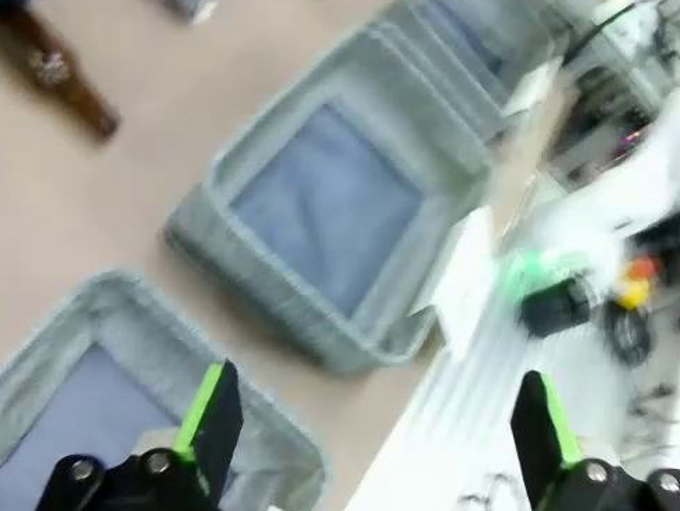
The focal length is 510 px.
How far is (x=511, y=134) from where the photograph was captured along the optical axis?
2.176ft

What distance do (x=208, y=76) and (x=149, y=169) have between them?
13.4 centimetres

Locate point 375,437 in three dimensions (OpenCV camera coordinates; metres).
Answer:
(0.033, 0.173, 0.463)

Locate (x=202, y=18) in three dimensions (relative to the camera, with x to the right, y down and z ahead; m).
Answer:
(-0.159, -0.273, 0.531)

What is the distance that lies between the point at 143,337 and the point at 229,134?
0.762ft

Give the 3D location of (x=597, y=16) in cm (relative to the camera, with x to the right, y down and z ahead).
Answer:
(91.8, -85.5, 151.4)

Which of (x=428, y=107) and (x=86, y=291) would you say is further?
(x=428, y=107)

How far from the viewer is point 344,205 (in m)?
0.53

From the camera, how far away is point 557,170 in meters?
1.96

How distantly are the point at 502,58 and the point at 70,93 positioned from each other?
65.2cm

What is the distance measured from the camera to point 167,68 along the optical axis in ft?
1.62

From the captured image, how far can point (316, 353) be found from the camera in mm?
425

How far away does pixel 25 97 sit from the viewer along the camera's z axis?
0.41 metres

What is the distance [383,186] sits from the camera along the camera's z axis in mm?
561

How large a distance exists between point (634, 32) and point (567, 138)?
58.4 cm

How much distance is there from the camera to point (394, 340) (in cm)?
45.0

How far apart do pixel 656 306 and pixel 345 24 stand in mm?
908

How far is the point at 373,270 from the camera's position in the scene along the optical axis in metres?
0.52

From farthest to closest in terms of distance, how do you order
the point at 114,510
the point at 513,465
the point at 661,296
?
the point at 661,296
the point at 513,465
the point at 114,510

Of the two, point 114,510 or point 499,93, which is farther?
point 499,93

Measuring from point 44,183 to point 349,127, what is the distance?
331 mm

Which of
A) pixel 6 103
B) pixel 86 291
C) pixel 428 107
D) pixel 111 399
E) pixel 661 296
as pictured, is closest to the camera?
pixel 86 291

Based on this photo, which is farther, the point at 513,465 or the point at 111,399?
the point at 513,465
